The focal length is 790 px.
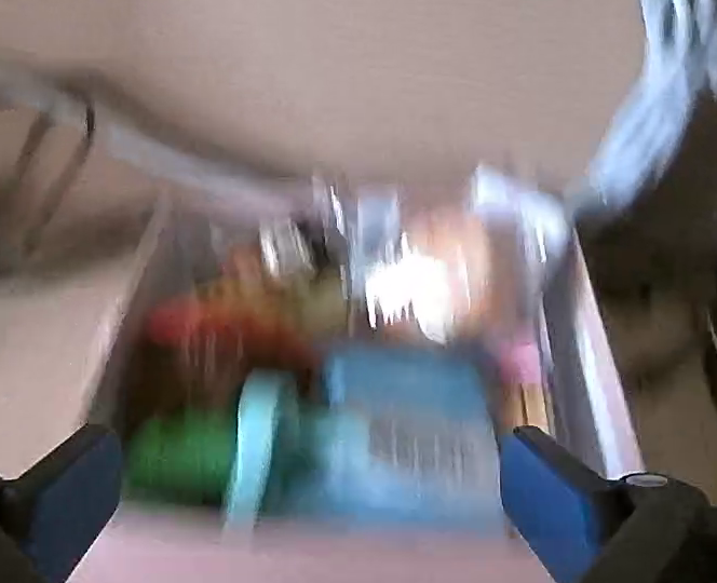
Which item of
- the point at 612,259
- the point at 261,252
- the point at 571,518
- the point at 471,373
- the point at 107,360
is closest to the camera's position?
the point at 571,518

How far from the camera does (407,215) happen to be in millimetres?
362

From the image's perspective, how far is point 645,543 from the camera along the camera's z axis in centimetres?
7.9

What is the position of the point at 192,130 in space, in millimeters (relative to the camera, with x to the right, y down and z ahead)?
(-89, -87, 427)

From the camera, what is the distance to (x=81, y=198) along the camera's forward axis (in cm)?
45.9

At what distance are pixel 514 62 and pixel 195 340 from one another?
0.210 m

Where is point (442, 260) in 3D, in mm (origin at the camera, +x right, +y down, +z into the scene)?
(35, -13, 338)

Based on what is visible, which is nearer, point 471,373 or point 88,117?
point 471,373

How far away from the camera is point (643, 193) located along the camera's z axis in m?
0.392

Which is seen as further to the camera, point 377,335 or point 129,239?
point 129,239

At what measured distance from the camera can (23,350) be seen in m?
0.387

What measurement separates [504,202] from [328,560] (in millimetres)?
183

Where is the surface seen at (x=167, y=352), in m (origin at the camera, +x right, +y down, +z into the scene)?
(-0.073, 0.024, 0.307)

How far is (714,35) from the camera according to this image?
0.323 m

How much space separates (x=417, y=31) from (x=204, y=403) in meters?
0.209

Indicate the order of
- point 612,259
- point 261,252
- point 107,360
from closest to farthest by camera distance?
point 107,360 < point 261,252 < point 612,259

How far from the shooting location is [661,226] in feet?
1.335

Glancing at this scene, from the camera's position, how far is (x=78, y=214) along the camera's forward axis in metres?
0.465

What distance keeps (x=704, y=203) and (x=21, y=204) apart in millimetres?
392

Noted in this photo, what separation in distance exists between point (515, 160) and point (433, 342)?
13.4 centimetres

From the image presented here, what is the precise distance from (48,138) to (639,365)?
0.347 m

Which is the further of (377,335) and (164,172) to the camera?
(164,172)

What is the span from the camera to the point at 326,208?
15.06 inches
